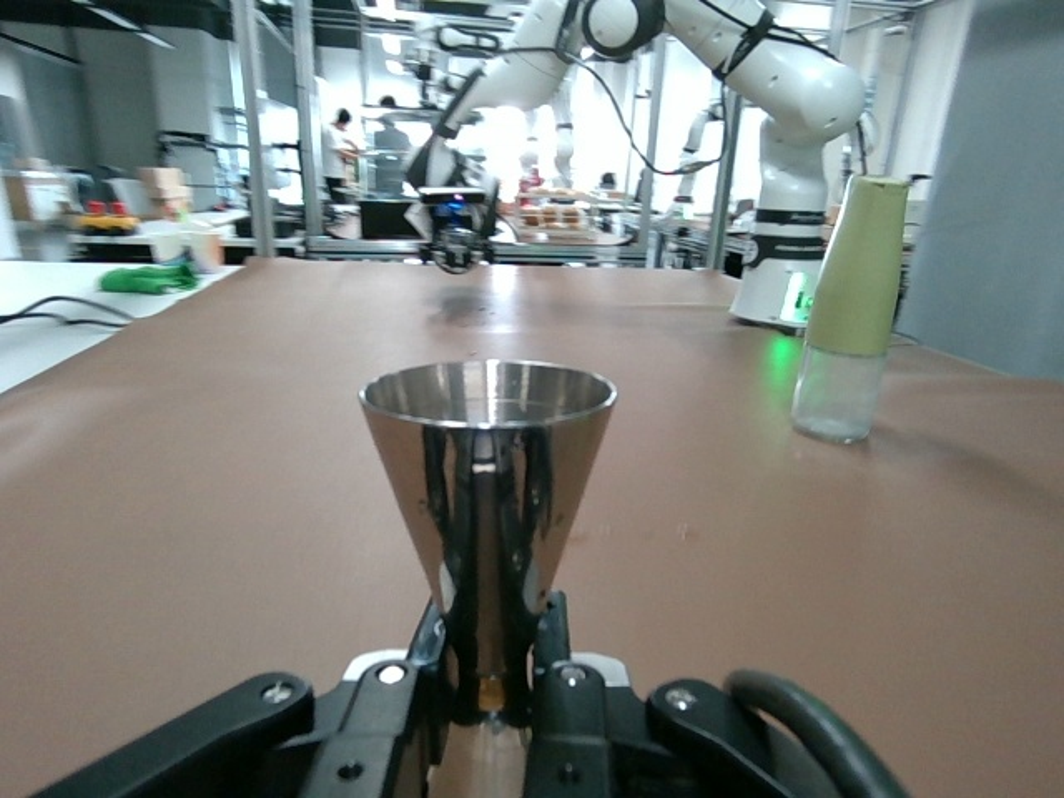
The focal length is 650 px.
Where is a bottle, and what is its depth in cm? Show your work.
Pixel: (848, 306)
Endpoints: (826, 440), (880, 178)
Size in pixels = sqrt((880 - 826)**2 + (440 - 178)**2) = 268 px
Real size ~ 23.4 cm
Depth = focal length * real size / size in pixels = 650 * 23.4 / 268 = 56.8 cm
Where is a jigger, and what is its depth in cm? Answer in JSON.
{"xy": [486, 451], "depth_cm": 10.5}
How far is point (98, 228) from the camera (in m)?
2.01
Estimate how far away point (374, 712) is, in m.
0.11
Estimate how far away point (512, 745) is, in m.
0.13
